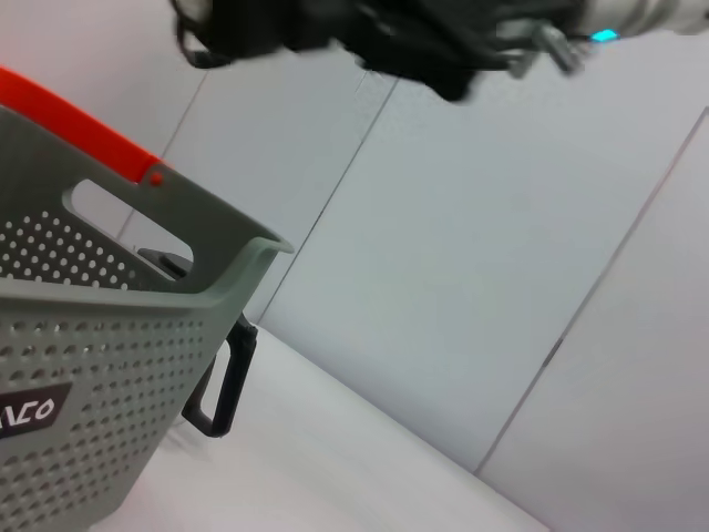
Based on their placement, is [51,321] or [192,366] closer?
[51,321]

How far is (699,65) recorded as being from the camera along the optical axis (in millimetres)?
869

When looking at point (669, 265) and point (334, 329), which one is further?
point (334, 329)

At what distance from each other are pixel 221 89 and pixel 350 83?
0.223m

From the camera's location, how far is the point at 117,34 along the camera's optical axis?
95.8 centimetres

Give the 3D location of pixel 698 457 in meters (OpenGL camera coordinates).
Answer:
(0.422, -0.224, -0.820)

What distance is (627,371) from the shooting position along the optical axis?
857mm

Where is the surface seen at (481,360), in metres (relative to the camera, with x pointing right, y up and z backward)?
(0.183, -0.123, -0.922)

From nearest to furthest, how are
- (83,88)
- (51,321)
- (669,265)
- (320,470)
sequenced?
1. (51,321)
2. (320,470)
3. (669,265)
4. (83,88)

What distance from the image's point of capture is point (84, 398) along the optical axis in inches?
11.31

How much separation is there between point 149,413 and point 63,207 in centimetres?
19.1

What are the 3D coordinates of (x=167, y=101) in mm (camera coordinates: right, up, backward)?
(-277, 262, -1048)

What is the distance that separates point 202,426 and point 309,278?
51.1 cm

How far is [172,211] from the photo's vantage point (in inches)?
17.52

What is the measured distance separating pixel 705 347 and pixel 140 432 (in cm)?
72.4

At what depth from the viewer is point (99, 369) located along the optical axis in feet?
0.934

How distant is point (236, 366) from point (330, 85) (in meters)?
0.637

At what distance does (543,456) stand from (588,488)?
0.212 feet

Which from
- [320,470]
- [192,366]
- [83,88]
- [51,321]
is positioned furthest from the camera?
[83,88]

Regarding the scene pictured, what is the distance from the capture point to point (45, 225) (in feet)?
1.540

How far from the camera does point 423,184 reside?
0.978 m

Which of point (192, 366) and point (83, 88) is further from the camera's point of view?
point (83, 88)

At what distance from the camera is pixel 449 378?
934 mm
